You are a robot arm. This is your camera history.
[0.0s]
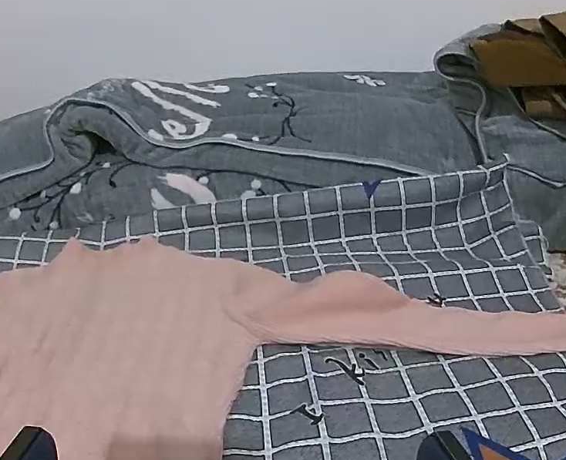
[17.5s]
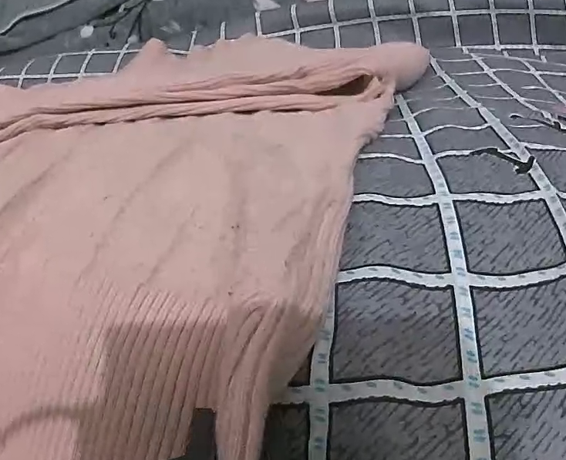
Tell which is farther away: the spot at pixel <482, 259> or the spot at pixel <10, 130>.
spot at pixel <10, 130>
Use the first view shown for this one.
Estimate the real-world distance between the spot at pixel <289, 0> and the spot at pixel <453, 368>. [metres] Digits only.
0.823
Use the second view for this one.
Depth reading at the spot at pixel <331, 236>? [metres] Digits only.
0.155
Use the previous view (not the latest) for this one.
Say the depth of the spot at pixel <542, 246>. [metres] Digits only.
0.599
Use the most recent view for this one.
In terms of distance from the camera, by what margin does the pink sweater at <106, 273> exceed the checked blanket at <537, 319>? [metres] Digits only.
0.036
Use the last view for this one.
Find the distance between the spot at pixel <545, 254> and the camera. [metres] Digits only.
0.141
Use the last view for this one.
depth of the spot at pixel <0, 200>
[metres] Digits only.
0.217
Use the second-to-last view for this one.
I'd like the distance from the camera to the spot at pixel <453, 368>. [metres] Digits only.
0.401
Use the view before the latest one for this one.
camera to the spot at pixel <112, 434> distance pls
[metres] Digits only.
0.326
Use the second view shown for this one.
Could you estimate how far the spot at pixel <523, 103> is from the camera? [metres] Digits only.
0.279
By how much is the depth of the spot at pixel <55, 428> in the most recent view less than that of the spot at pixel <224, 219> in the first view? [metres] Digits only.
0.538
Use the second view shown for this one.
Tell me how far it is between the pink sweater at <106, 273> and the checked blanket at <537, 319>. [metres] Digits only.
0.141
